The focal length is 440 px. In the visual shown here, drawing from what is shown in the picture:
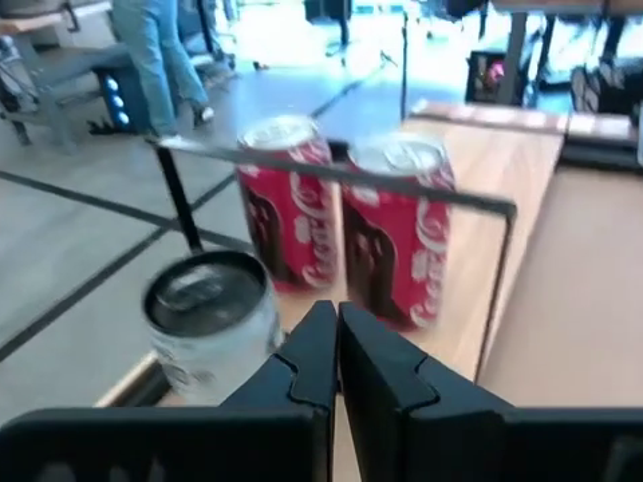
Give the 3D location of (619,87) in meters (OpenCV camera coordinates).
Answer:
(1.135, -0.585, 1.718)

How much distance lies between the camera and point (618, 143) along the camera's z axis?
55.8 cm

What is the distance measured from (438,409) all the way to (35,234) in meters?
2.481

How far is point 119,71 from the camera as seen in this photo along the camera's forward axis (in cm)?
277.2

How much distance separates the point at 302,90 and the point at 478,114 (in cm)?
286.8

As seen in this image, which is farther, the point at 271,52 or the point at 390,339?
the point at 271,52

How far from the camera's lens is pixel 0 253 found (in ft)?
6.444

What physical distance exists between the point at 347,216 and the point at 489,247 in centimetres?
16.6

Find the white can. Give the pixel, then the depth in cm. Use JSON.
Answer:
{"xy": [208, 322], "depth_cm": 16.9}

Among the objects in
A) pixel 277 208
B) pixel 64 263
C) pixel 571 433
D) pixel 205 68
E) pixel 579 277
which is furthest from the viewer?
pixel 205 68

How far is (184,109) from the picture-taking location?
10.836 ft

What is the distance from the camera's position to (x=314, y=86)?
339.8 centimetres

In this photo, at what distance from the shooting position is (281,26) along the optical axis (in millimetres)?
4417

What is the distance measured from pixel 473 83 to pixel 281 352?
7.723 feet

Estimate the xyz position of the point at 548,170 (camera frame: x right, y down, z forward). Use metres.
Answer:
(0.233, -0.072, 0.461)

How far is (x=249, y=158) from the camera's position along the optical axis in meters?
0.235

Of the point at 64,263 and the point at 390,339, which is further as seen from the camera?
the point at 64,263

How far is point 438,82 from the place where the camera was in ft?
10.047
